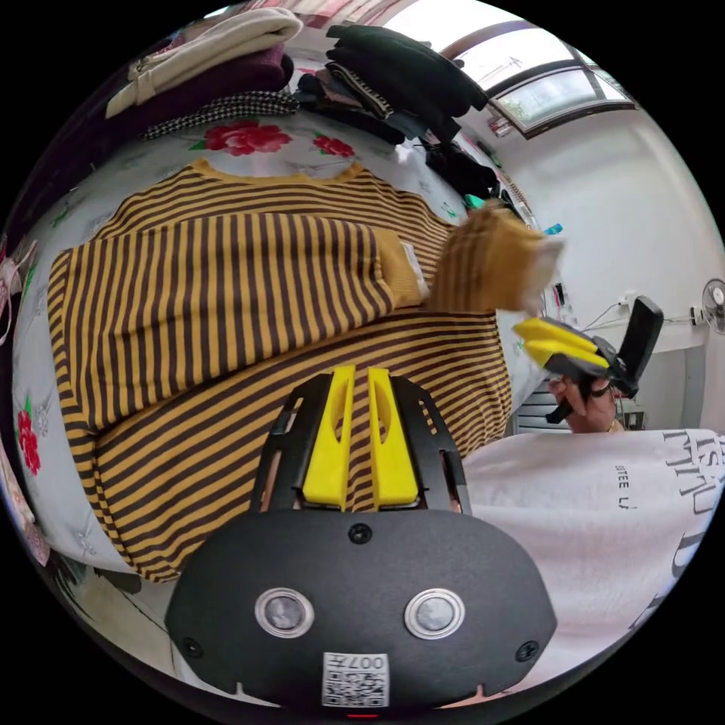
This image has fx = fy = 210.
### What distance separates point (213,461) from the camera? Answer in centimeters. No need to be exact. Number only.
14

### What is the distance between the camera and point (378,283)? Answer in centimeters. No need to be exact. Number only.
24

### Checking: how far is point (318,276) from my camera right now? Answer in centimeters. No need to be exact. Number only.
21

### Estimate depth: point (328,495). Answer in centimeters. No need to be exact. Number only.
6

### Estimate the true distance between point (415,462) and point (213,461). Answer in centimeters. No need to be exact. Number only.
17

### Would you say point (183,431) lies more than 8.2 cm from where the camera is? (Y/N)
Y

